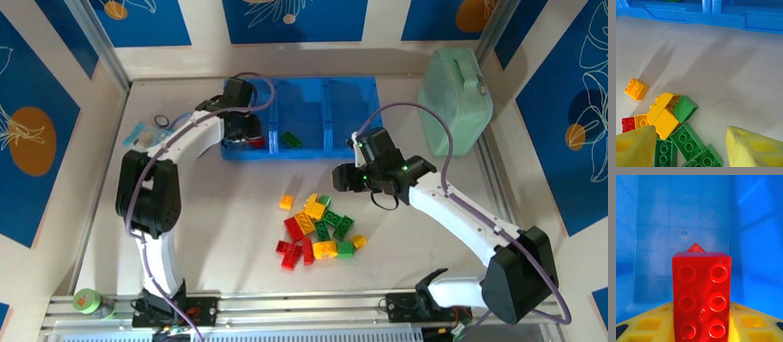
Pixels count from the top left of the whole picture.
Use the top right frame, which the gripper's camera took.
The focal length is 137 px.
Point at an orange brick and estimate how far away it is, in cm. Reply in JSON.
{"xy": [636, 88], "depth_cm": 24.6}
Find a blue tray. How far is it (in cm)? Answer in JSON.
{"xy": [717, 15], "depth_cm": 18.0}
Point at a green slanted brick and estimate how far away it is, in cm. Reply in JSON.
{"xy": [685, 108], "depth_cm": 20.7}
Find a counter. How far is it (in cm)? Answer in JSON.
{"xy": [735, 69], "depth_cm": 21.8}
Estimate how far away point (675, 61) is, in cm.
25.1
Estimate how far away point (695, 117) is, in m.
0.230
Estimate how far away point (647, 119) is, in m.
0.222
